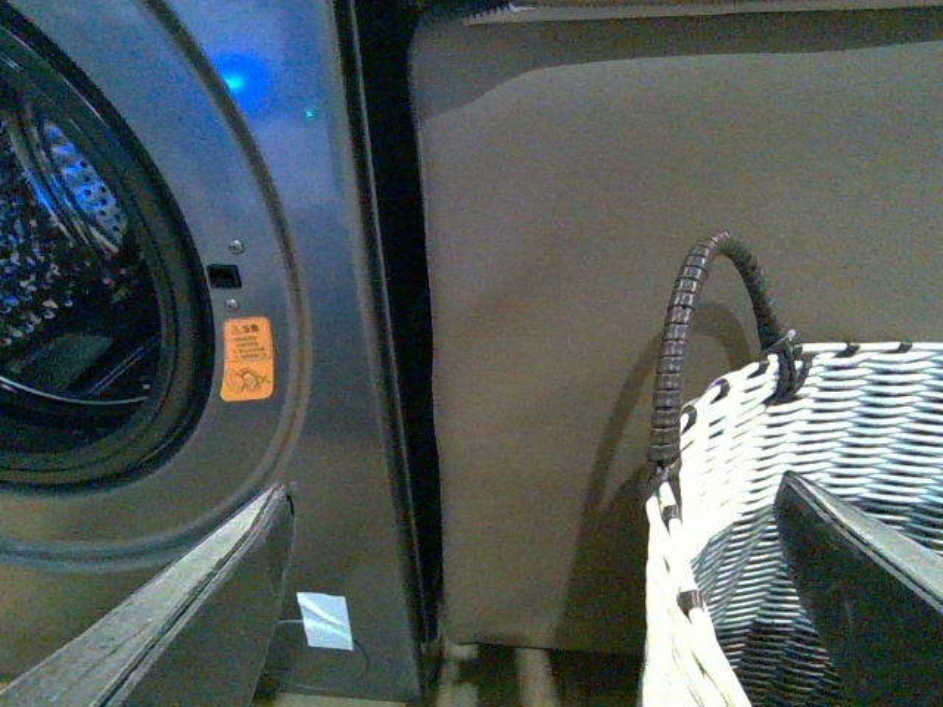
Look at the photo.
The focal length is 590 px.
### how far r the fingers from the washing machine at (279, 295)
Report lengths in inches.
Estimated at 11.4 inches.

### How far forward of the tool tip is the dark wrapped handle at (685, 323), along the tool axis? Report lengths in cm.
13.6 centimeters along the approach axis.

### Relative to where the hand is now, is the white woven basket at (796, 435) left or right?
Right, no doubt.

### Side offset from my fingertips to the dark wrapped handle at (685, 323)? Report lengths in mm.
About 78 millimeters right, I think.

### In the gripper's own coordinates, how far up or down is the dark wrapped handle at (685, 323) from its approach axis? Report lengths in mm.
You'd move 35 millimeters down.

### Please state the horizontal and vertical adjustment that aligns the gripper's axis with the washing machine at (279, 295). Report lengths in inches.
Move the gripper 4.9 inches left and 2.9 inches down.

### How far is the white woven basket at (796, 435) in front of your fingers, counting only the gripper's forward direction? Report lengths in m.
Around 0.213 meters to go.

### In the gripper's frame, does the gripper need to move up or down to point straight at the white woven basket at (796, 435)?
Move the gripper down.

